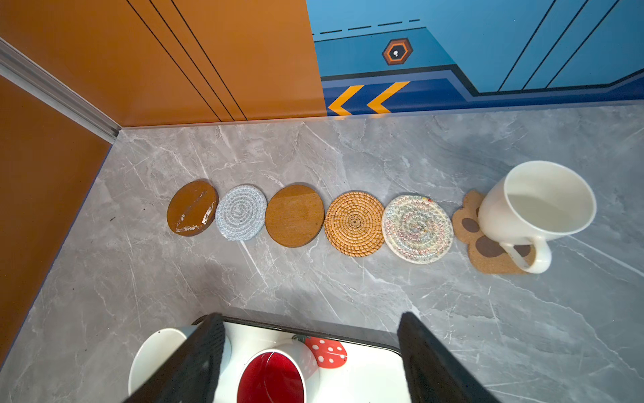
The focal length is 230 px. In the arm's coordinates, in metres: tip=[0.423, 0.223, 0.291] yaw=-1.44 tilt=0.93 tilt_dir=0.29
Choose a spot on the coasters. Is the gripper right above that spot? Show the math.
Coasters: pixel (294, 216)
Spot straight below the gripper: (351, 312)
Offset right in the image ≈ -0.088 m
Offset up in the image ≈ 0.146 m
Image right, in the arm's axes = (cos(yaw), sin(yaw)) = (cos(-1.44), sin(-1.44)) = (0.130, -0.991)
Image up, in the arm's axes = (-sin(yaw), cos(yaw)) = (0.991, 0.130)
Move = offset right * image right + offset up * image up = -0.088 * (0.130, -0.991) + 0.146 * (0.991, 0.130) = (0.133, 0.106) m
New position = tip + move = (0.423, 0.223) + (0.133, 0.106) = (0.556, 0.329) m
Length of the move = sqrt(0.133^2 + 0.106^2) = 0.170 m
Lined up (within 0.02 m)? 0.170 >= 0.02, so no
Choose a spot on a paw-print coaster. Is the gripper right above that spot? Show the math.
Paw-print coaster: pixel (488, 252)
Spot straight below the gripper: (351, 312)
Offset right in the image ≈ 0.203 m
Offset up in the image ≈ 0.073 m
Image right, in the arm's axes = (cos(yaw), sin(yaw)) = (cos(-1.44), sin(-1.44)) = (0.130, -0.991)
Image up, in the arm's axes = (-sin(yaw), cos(yaw)) = (0.991, 0.130)
Move = offset right * image right + offset up * image up = 0.203 * (0.130, -0.991) + 0.073 * (0.991, 0.130) = (0.099, -0.192) m
New position = tip + move = (0.423, 0.223) + (0.099, -0.192) = (0.522, 0.031) m
Length of the move = sqrt(0.099^2 + (-0.192)^2) = 0.216 m
Lined up (within 0.02 m)? 0.216 >= 0.02, so no
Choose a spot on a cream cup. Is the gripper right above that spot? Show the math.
Cream cup: pixel (537, 206)
Spot straight below the gripper: (351, 312)
Offset right in the image ≈ 0.255 m
Offset up in the image ≈ 0.117 m
Image right, in the arm's axes = (cos(yaw), sin(yaw)) = (cos(-1.44), sin(-1.44)) = (0.130, -0.991)
Image up, in the arm's axes = (-sin(yaw), cos(yaw)) = (0.991, 0.130)
Move = offset right * image right + offset up * image up = 0.255 * (0.130, -0.991) + 0.117 * (0.991, 0.130) = (0.149, -0.237) m
New position = tip + move = (0.423, 0.223) + (0.149, -0.237) = (0.572, -0.014) m
Length of the move = sqrt(0.149^2 + (-0.237)^2) = 0.280 m
Lined up (within 0.02 m)? 0.280 >= 0.02, so no
